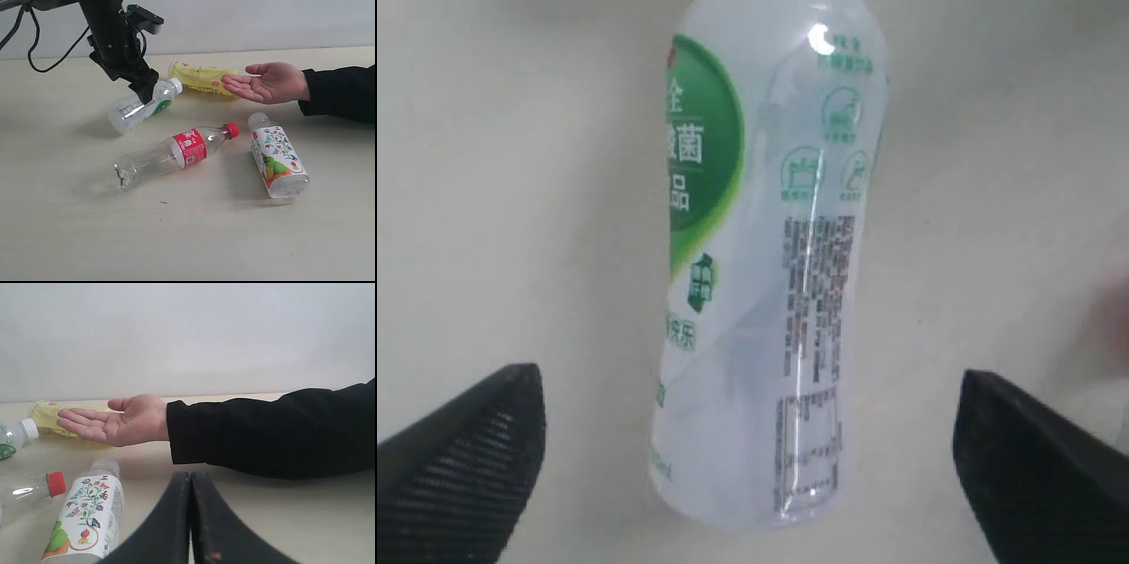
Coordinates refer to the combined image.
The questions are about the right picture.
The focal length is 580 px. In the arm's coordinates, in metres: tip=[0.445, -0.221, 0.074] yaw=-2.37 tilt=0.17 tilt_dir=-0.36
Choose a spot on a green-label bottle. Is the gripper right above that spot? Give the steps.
Green-label bottle: at (764, 271)
Where the gripper would land: (766, 353)
Offset right in the image ≈ 0.000 m
Offset up in the image ≈ 0.021 m
Image right, in the arm's axes = (cos(yaw), sin(yaw)) = (cos(-2.37), sin(-2.37)) = (-0.717, -0.697)
Image up, in the arm's axes = (-sin(yaw), cos(yaw)) = (0.697, -0.717)
Move = offset right · image right + offset up · image up = 0.000 · (-0.717, -0.697) + 0.021 · (0.697, -0.717) = (0.015, -0.015) m
Goal = tip + move = (0.445, -0.221) + (0.015, -0.015) = (0.460, -0.236) m
Distance to move = √(0.015² + (-0.015)²) = 0.021 m
Lined up (within 0.02 m)? 0.021 ≥ 0.02, so no
